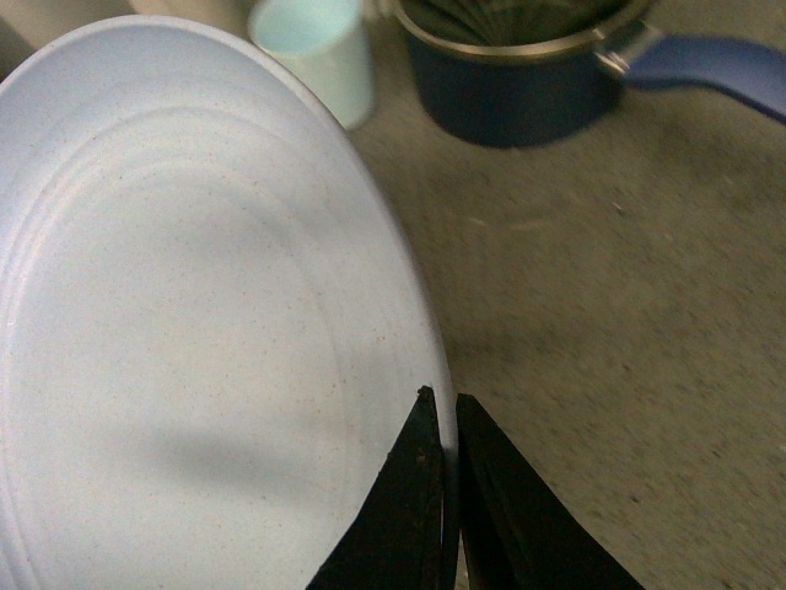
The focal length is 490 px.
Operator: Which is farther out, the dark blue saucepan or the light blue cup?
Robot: light blue cup
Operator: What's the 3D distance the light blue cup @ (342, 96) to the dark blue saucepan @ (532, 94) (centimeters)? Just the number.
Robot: 13.4
